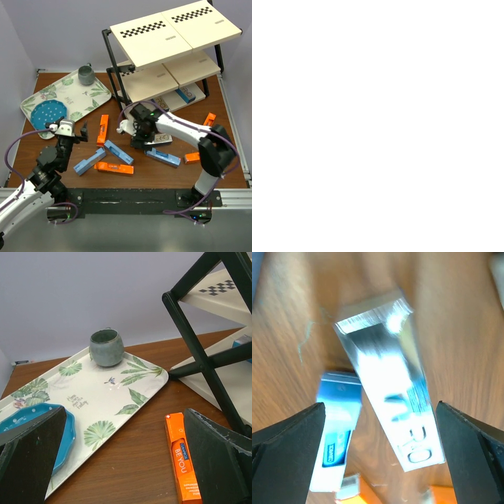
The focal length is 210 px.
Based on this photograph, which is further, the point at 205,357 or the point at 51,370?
the point at 51,370

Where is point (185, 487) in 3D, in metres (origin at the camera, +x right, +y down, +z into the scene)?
(0.092, 0.167, 0.305)

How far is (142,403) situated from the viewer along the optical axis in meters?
0.477

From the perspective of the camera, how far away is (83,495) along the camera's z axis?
0.348 metres

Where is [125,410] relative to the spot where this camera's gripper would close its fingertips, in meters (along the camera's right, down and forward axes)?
(0.001, 0.048, 0.321)

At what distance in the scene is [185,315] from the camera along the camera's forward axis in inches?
26.31

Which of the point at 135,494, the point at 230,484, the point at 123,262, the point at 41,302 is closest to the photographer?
the point at 230,484

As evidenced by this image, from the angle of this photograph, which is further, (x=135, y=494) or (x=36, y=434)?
(x=135, y=494)

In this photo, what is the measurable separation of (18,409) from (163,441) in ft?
1.101

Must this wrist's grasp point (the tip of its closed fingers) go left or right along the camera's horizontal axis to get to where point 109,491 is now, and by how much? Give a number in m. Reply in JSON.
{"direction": "left", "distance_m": 0.026}

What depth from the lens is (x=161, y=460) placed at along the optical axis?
0.374 metres

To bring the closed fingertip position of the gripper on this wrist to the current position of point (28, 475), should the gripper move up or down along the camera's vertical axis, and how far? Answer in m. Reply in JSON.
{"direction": "down", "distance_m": 0.021}

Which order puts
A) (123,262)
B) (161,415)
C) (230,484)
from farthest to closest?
(123,262) → (161,415) → (230,484)

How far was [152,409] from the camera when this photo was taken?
0.467 metres

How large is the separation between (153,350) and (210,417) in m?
0.289

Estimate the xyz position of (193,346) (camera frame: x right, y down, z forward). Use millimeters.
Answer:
(126, -59, 375)

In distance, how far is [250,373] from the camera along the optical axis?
0.473 meters

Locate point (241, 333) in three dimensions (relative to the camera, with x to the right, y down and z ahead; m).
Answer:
(0.349, -0.135, 0.601)

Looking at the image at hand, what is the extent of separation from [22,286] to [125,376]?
0.378 meters

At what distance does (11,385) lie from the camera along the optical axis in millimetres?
607

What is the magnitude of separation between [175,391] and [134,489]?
24.8cm

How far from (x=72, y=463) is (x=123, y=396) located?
0.624 feet

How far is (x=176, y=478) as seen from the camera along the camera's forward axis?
1.080 ft

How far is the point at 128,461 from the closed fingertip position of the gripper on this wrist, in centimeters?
26.8

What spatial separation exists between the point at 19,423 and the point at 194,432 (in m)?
0.454

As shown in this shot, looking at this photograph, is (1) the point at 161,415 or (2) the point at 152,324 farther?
(2) the point at 152,324

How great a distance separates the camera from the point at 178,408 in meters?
0.459
